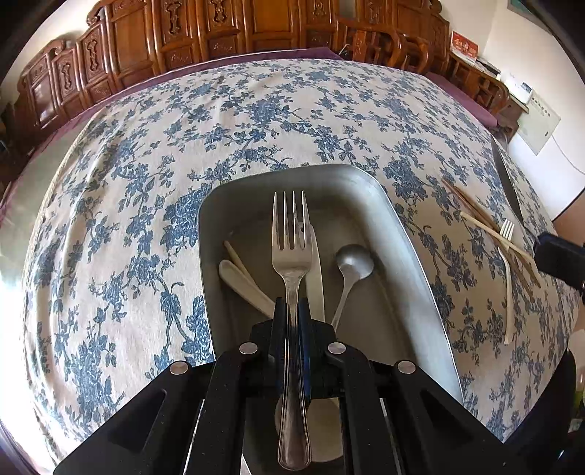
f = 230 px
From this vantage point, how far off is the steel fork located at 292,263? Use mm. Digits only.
143

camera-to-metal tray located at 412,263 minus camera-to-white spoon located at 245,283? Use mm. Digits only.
-30

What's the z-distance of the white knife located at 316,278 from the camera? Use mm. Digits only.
142

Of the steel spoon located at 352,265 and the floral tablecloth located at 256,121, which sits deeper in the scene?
floral tablecloth

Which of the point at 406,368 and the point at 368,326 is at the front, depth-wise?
point at 406,368

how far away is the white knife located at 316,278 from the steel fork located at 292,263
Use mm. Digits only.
18

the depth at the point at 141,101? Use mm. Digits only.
322

